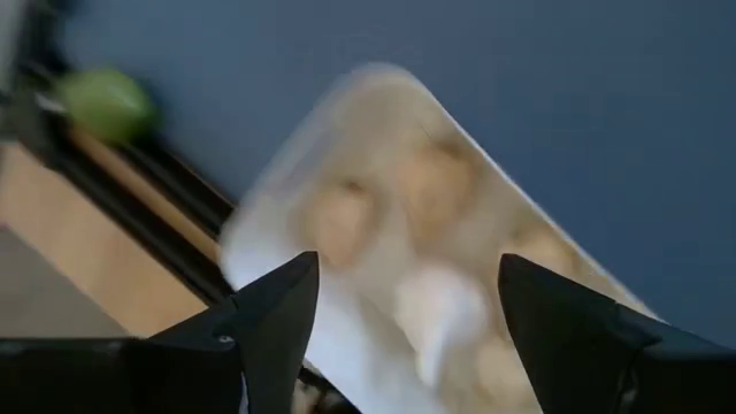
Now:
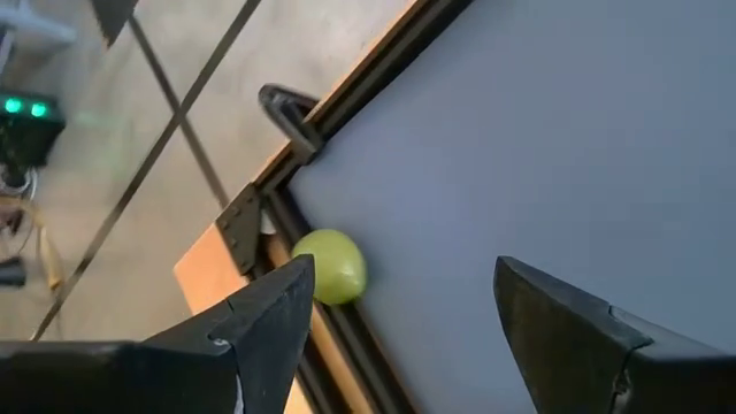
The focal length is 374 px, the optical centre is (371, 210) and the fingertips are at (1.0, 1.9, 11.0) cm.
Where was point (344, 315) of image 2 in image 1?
[143, 152]
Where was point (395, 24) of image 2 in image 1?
out of view
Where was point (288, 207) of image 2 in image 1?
[48, 66]
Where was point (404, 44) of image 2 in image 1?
out of view
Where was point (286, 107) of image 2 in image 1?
out of view
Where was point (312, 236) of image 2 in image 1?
[80, 78]
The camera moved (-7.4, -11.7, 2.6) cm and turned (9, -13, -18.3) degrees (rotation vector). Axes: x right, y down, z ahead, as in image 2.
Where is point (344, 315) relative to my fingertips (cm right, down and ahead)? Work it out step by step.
Same point in image 1: (143, 152)
Lens distortion: small
Without the rotation = (143, 152) rotated by (-9, 13, 18.3) degrees = (266, 165)
Parallax in y = 165 − 315 = -150 px
Pixels from centre = 165 − 210 = -45 px
Depth = (focal length × move down − pixels from centre × move ahead) ÷ parallax = (374 × (-11.7) − (-45) × 2.6) ÷ (-150) = (-4375.8 − (-117)) ÷ (-150) = -4258.8 ÷ (-150) = 28.4 cm
Right of the camera = (x − centre x) × depth ÷ focal length = (344 − 371) × 28.4 ÷ 374 = -2.1 cm
Down from the camera = (y − centre y) × depth ÷ focal length = (315 − 210) × 28.4 ÷ 374 = 8.0 cm
From the fingertips = (right, down, depth) − fingertips = (-2.1, 8.0, 28.4) − (1.0, 1.9, 11.0) = (-3.1, 6.1, 17.4) cm
Between the fingers? no
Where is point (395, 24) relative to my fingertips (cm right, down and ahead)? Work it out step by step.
Same point in image 1: out of view, so can't triangulate
Estimated depth ≈ 25.4 cm
Right of the camera = (x − centre x) × depth ÷ focal length = (395 − 371) × 25.4 ÷ 374 = 1.6 cm
Down from the camera = (y − centre y) × depth ÷ focal length = (24 − 210) × 25.4 ÷ 374 = -12.6 cm
From the fingertips = (right, down, depth) − fingertips = (1.6, -12.6, 25.4) − (1.0, 1.9, 11.0) = (0.6, -14.5, 14.4) cm
Between the fingers? no
